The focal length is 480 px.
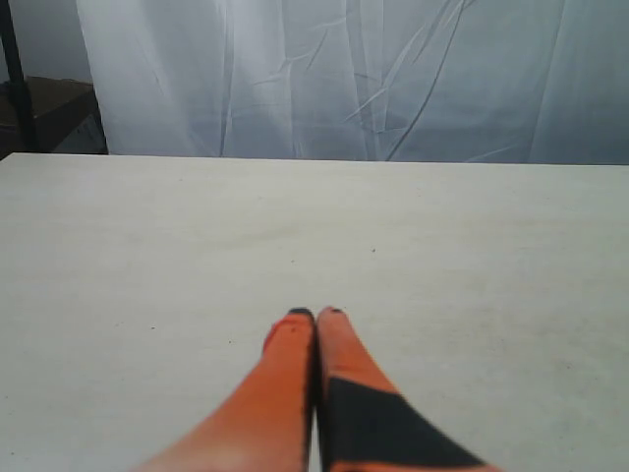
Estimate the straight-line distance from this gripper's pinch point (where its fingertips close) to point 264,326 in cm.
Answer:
28.0

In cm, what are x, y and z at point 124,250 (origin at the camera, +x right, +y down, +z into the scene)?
(-18.7, 3.5, 48.2)

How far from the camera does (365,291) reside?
17.02 inches

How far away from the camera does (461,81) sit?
0.770 m

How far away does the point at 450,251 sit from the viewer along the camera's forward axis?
0.495 metres

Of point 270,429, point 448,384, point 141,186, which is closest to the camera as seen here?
point 270,429

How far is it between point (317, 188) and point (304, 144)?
0.222 meters

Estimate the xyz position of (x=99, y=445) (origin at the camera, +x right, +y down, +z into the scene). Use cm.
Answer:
(-12.9, 14.0, 29.6)

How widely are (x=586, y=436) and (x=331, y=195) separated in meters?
0.364

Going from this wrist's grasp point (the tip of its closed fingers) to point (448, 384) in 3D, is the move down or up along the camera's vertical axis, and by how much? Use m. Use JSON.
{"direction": "down", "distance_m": 0.088}

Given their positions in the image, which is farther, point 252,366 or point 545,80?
point 545,80

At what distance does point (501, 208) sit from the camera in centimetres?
57.6

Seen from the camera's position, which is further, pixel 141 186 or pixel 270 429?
pixel 141 186

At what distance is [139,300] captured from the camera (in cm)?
41.5

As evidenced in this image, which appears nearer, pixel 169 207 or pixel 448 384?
pixel 448 384

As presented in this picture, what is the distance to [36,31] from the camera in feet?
2.896

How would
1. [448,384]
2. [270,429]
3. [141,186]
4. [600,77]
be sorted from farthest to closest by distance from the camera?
1. [600,77]
2. [141,186]
3. [448,384]
4. [270,429]

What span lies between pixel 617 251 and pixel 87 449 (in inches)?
19.91

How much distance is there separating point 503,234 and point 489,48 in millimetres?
358

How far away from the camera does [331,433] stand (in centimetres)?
7.9

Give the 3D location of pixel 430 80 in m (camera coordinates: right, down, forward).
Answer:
(0.187, -0.213, 0.770)

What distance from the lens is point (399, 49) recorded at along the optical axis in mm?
749

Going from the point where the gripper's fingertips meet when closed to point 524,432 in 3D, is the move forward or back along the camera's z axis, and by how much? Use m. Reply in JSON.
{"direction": "forward", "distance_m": 0.193}

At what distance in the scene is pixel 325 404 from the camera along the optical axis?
0.299 feet

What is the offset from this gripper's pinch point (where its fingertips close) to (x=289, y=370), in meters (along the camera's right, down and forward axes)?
(-0.006, -0.004, -0.034)

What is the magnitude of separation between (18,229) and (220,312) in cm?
26.2

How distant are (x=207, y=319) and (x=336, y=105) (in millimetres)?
488
